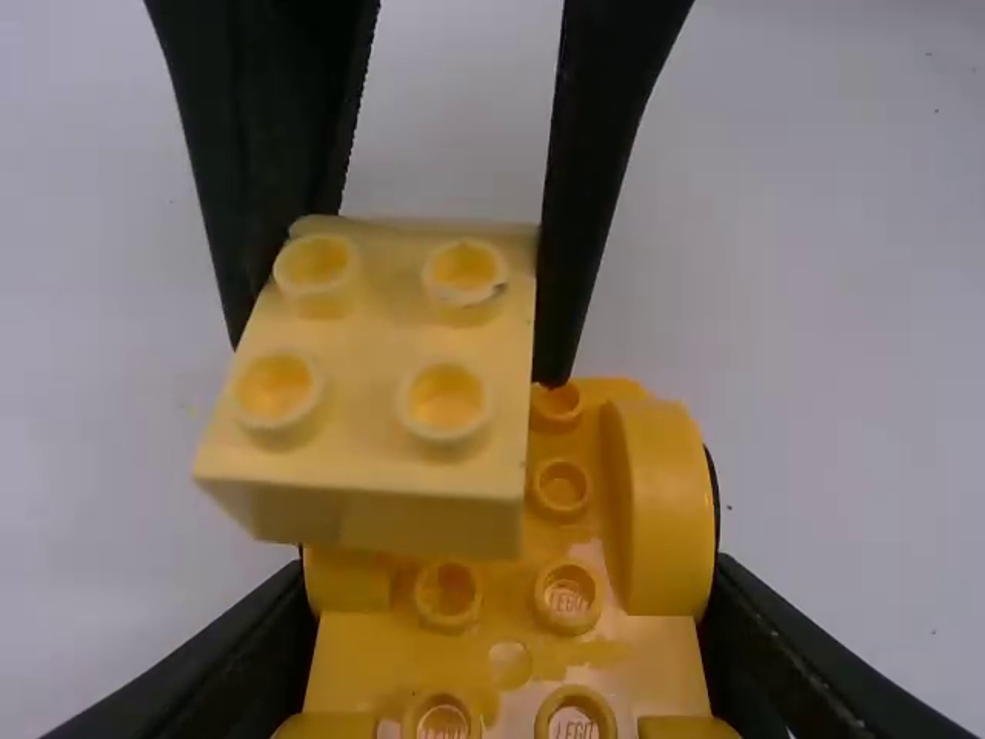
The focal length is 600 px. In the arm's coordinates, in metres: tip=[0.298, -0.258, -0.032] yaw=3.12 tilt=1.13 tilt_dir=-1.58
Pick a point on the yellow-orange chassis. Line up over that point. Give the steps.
Yellow-orange chassis: at (508, 664)
Going straight down, the gripper lands at: (508, 593)
Gap right in the picture: about 0.000 m
Gap up in the picture: about -0.014 m
Picture right, in the arm's axes = (cos(yaw), sin(yaw)) = (cos(3.12), sin(3.12)) = (-1.000, 0.022)
Picture up, in the arm's axes = (-sin(yaw), cos(yaw)) = (-0.022, -1.000)
Move = gap right * picture right + gap up * picture up = 0.000 * (-1.000, 0.022) + (-0.014) * (-0.022, -1.000) = (0.000, 0.014) m
New position = tip + move = (0.298, -0.258) + (0.000, 0.014) = (0.298, -0.244) m
Length of the move = sqrt(0.000^2 + 0.014^2) = 0.014 m
Lined up before the move (within 0.02 m)? 0.014 < 0.02, so yes
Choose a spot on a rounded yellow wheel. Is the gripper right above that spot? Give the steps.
Rounded yellow wheel: at (665, 510)
Going straight down, the gripper lands at: (508, 593)
Gap right in the picture: about 0.021 m
Gap up in the picture: about 0.002 m
Picture right, in the arm's axes = (cos(yaw), sin(yaw)) = (cos(3.12), sin(3.12)) = (-1.000, 0.022)
Picture up, in the arm's axes = (-sin(yaw), cos(yaw)) = (-0.022, -1.000)
Move = gap right * picture right + gap up * picture up = 0.021 * (-1.000, 0.022) + 0.002 * (-0.022, -1.000) = (-0.021, -0.002) m
New position = tip + move = (0.298, -0.258) + (-0.021, -0.002) = (0.277, -0.260) m
Length of the move = sqrt((-0.021)^2 + (-0.002)^2) = 0.021 m
Lined up (within 0.02 m)? 0.021 >= 0.02, so no
